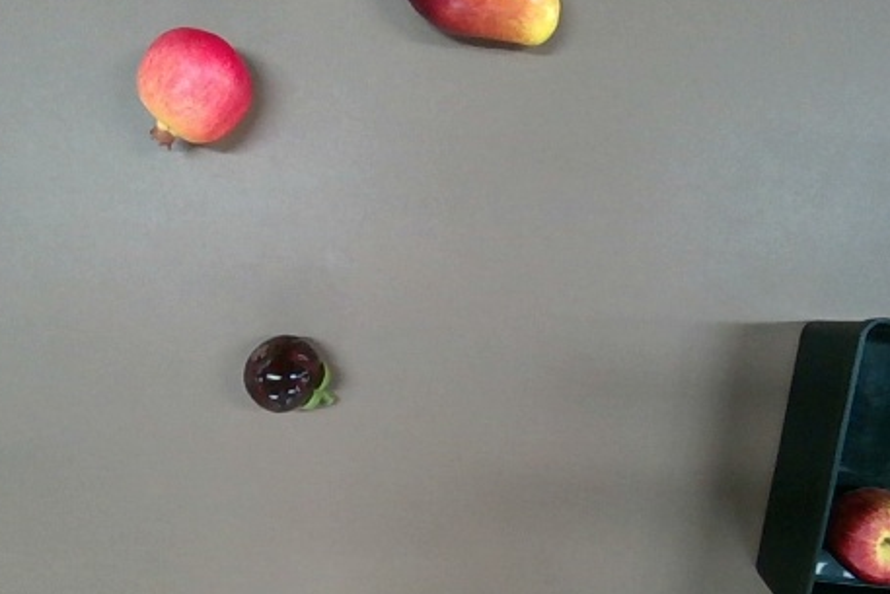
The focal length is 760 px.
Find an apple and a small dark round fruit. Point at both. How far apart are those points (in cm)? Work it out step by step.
Apple: pixel (877, 532), depth ≈ 57.1 cm
Small dark round fruit: pixel (287, 376), depth ≈ 57.5 cm
Difference across the image ≈ 46.5 cm
Depth difference = 57.5 − 57.1 = 0.4 cm
Straight-line distance = √(difference across the image² + depth difference²) = √(46.5² + 0.4²) = 46.5 cm
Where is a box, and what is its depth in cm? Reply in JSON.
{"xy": [881, 411], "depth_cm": 62.0}
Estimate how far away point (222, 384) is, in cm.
63.0
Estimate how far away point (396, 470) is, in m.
0.639
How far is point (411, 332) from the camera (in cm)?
61.8
